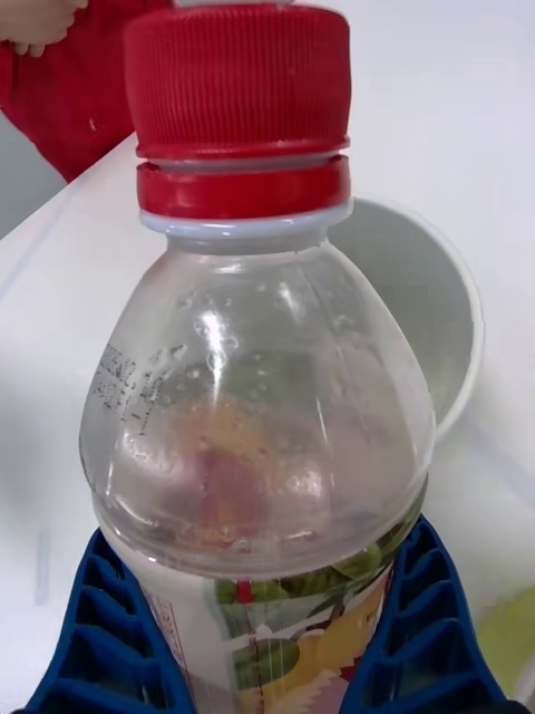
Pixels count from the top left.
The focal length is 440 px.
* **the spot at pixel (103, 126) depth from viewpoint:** 71.5 cm.
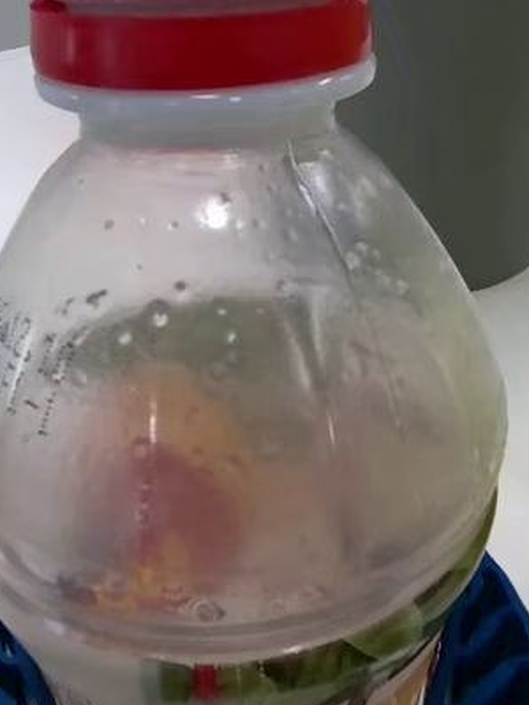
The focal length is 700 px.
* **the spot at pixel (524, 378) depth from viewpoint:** 31.6 cm.
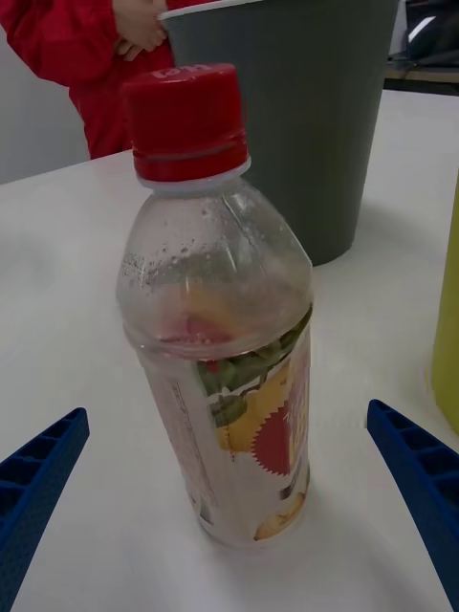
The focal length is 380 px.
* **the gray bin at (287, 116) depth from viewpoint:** 28.5 cm.
